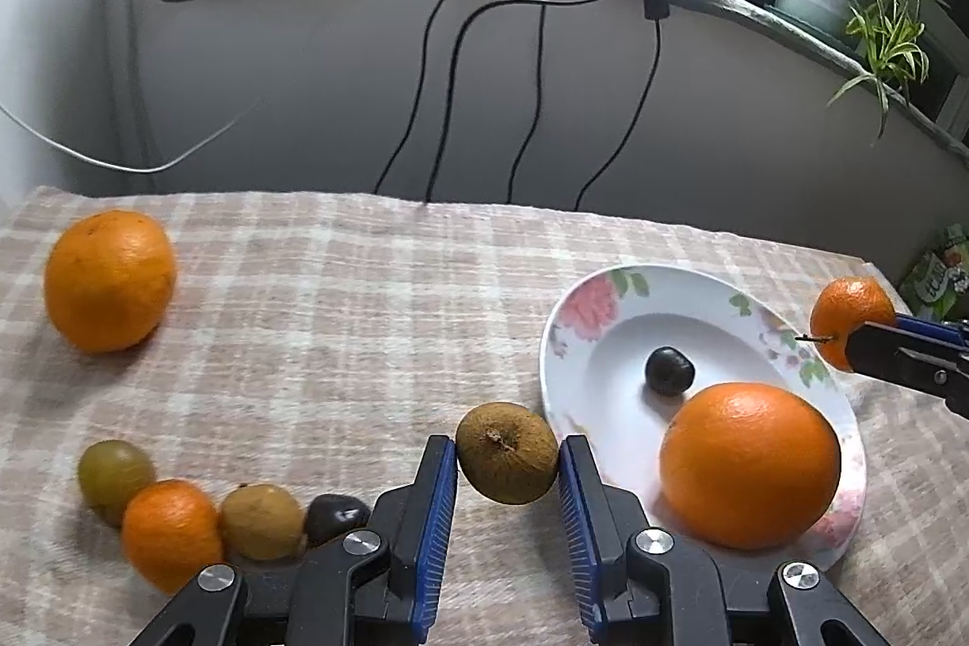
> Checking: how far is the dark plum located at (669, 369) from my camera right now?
8.7 inches
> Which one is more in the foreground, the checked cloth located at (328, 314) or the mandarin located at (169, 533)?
the mandarin
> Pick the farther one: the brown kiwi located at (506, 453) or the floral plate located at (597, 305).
the floral plate
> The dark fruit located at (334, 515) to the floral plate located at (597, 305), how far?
6.0 inches
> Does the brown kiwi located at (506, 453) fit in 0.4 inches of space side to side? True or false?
false
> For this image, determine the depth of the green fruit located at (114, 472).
4.7 inches
